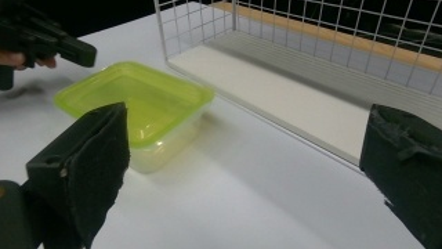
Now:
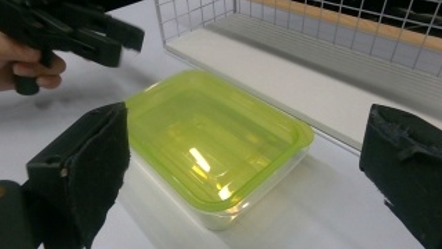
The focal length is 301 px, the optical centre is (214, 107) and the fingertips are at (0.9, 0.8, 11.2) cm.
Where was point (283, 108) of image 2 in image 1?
[283, 125]
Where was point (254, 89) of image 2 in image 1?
[255, 105]
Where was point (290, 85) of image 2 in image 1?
[289, 101]
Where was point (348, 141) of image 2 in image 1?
[346, 157]
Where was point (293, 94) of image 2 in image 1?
[292, 111]
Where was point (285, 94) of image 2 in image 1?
[284, 111]
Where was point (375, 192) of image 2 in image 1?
[374, 193]
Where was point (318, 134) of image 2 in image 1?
[316, 150]
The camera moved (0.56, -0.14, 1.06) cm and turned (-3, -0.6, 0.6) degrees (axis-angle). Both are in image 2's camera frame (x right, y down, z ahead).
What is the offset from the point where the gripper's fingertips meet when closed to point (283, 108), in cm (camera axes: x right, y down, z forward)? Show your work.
In image 1: (283, 125)
Lens distortion: small
Without the rotation = (283, 125) rotated by (3, 0.6, -0.6) degrees = (286, 109)
Parallax in x = 286 - 283 = 3 px, too small to triangulate
Depth ≈ 32.0 cm
Right of the camera = (x - centre x) * depth / focal length = (283 - 214) * 32.0 / 301 = 7.3 cm
Down from the camera = (y - centre y) * depth / focal length = (108 - 107) * 32.0 / 301 = 0.1 cm
Offset = (right, down, depth) - fingertips = (7.3, 0.1, 32.0) - (0.9, 0.8, 11.2) = (6.4, -0.7, 20.8) cm
Is that point where the fingertips would close? no
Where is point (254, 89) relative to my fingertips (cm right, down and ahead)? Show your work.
In image 1: (255, 105)
Lens distortion: small
Without the rotation = (255, 105) rotated by (3, 0.6, -0.6) degrees = (258, 89)
Parallax in x = 258 - 254 = 4 px, too small to triangulate
Depth ≈ 34.2 cm
Right of the camera = (x - centre x) * depth / focal length = (254 - 214) * 34.2 / 301 = 4.5 cm
Down from the camera = (y - centre y) * depth / focal length = (89 - 107) * 34.2 / 301 = -2.0 cm
Offset = (right, down, depth) - fingertips = (4.5, -2.0, 34.2) - (0.9, 0.8, 11.2) = (3.6, -2.8, 23.0) cm
Is that point where the fingertips would close? no
